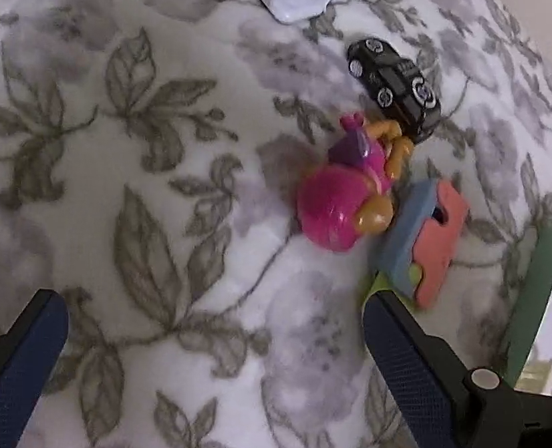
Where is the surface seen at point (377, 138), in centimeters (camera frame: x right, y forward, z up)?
(5.6, 21.3, 4.5)

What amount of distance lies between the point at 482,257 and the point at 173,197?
7.71 inches

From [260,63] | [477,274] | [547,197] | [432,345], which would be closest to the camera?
[432,345]

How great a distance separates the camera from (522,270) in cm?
25.8

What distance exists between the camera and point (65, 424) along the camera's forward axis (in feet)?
0.47

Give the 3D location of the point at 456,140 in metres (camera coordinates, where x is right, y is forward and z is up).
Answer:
(0.125, 0.257, 0.053)

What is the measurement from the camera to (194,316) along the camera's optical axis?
0.573 ft

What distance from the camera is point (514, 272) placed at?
25.4 cm

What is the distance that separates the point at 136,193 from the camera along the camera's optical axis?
6.92 inches

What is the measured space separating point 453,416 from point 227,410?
122 mm

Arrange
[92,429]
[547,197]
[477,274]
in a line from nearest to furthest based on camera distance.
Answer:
[92,429], [477,274], [547,197]

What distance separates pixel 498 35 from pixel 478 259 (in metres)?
0.23

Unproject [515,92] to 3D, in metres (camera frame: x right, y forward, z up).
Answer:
(0.216, 0.305, 0.107)

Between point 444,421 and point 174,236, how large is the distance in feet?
0.45

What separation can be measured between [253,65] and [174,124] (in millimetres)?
59

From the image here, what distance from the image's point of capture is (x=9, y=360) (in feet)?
0.24

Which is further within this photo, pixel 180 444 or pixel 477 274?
pixel 477 274

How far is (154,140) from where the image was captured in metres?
0.18

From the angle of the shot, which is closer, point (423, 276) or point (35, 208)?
point (35, 208)

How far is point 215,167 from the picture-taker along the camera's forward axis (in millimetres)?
192

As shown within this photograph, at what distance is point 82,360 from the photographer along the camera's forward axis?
6.00 inches

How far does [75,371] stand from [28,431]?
0.04m

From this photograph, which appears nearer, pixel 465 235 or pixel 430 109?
pixel 430 109
